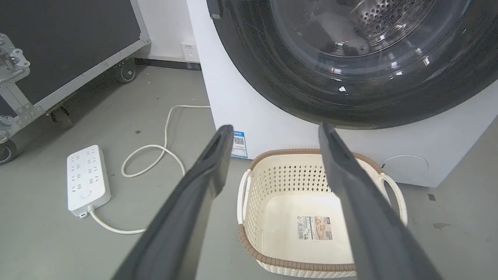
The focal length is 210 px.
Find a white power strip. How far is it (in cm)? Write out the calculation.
Position in the image: (85, 179)
Edges: (67, 184), (107, 177)
Size in the image = sqrt((107 - 67)^2 + (184 - 177)^2) = 41 px
Actual size ≈ 11.6 cm
Distance from the camera = focal length * actual size / size in the image = 210 * 11.6 / 41 = 59.4 cm
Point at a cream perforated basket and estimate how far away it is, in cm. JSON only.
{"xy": [263, 158], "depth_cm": 49.7}
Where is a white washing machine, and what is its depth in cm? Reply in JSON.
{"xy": [227, 96], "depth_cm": 50.8}
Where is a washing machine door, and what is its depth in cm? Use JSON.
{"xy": [263, 75], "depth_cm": 41.3}
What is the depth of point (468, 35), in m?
0.304
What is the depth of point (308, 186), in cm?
57.6
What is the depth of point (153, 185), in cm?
62.1
